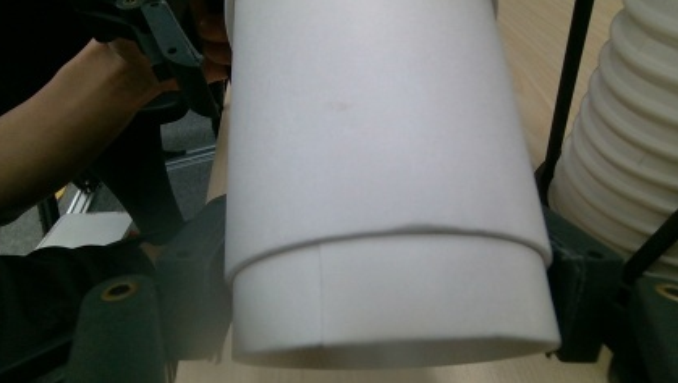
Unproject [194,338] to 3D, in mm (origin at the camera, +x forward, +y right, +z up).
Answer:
(61, -25, -26)

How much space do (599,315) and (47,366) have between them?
28.4 cm

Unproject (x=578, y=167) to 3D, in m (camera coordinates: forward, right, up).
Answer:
(0.159, 0.109, 0.011)

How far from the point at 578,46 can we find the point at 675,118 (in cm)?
5.7

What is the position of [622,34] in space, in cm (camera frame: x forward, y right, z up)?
(12.2, 9.8, 5.5)

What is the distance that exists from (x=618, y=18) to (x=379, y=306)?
0.14 metres

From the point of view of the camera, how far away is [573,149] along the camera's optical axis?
162 millimetres

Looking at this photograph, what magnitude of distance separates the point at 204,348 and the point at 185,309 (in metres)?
0.01

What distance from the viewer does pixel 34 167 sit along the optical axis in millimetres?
242

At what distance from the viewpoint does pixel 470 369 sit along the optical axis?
0.509ft

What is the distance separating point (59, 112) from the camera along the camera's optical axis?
23.4 centimetres

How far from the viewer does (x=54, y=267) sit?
28.2 centimetres

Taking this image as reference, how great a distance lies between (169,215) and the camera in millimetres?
465

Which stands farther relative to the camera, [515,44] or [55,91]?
[515,44]

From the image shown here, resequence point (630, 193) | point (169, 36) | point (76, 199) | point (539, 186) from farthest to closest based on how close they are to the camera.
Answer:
1. point (76, 199)
2. point (539, 186)
3. point (630, 193)
4. point (169, 36)

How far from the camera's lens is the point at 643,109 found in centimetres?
11.8

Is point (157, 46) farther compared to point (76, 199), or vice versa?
point (76, 199)

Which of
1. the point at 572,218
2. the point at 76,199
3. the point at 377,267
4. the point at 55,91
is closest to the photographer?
the point at 377,267

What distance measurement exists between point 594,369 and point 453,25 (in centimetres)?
15.8

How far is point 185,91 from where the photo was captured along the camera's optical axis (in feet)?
0.37

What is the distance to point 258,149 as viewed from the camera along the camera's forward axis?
0.06 meters

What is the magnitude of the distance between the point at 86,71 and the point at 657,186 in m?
0.31
